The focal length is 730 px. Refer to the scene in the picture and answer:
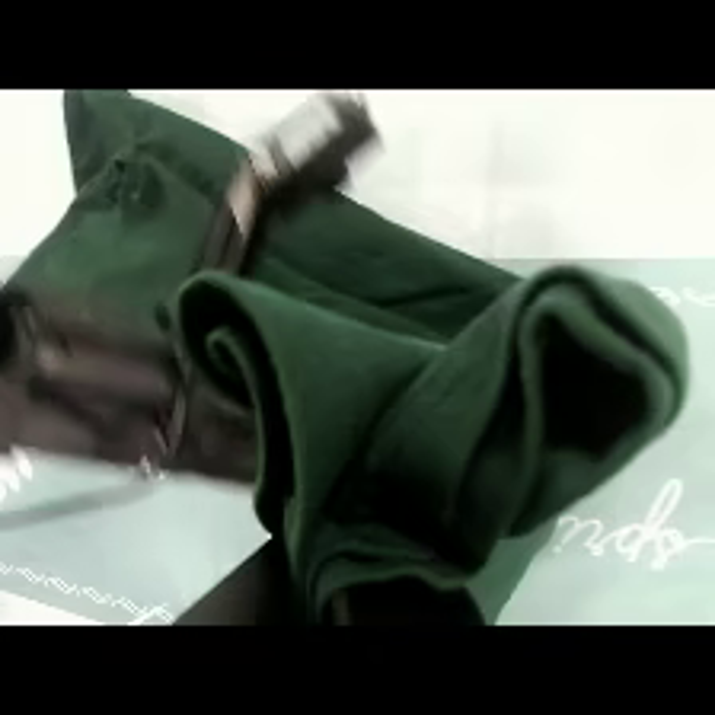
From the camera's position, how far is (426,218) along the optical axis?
423mm

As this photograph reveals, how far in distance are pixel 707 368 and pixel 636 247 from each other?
7.0cm

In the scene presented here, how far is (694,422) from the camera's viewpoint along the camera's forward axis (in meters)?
0.357

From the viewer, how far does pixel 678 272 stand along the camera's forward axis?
362 millimetres

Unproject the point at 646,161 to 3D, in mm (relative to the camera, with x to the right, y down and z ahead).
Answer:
(169, -119, 369)

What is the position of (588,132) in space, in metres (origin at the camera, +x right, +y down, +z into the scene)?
(0.145, -0.138, 0.382)

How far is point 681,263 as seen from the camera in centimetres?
36.1

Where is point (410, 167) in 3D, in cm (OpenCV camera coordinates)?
(5.8, -13.3, 42.4)

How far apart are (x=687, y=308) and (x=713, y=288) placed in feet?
0.045

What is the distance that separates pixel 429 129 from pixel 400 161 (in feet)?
0.077

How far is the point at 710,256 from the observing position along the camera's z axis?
0.356m

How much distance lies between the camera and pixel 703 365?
0.355m

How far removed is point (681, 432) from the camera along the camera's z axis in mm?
359

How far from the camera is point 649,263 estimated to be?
1.208 ft

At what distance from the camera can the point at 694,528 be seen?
356 mm
